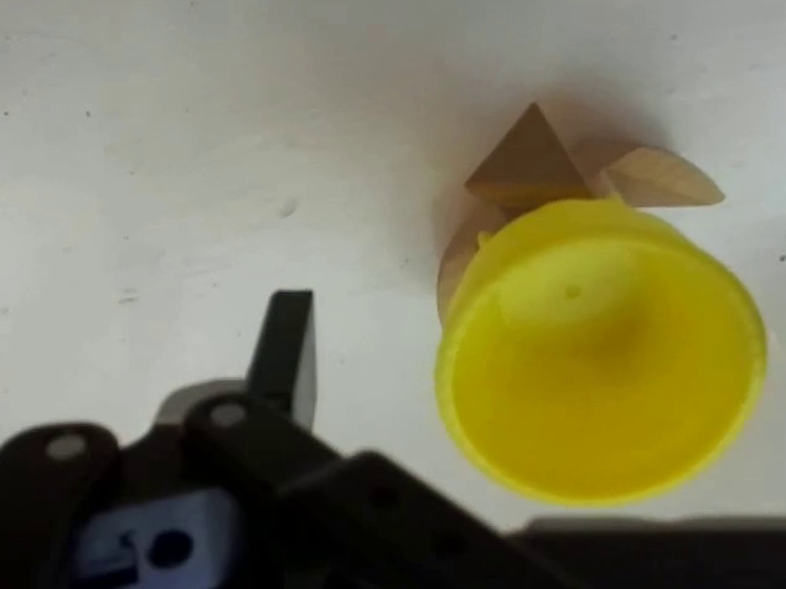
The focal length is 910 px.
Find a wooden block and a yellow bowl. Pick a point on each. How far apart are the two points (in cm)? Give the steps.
Wooden block: at (527, 175), depth ≈ 18.9 cm
Yellow bowl: at (604, 339), depth ≈ 19.0 cm
Difference across the image ≈ 3.8 cm
Depth difference = 19.0 − 18.9 = 0.1 cm
Straight-line distance = √(difference across the image² + depth difference²) = √(3.8² + 0.1²) = 3.8 cm
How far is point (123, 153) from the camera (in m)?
0.232
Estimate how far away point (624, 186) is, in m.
0.209
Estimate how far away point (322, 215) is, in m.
0.238
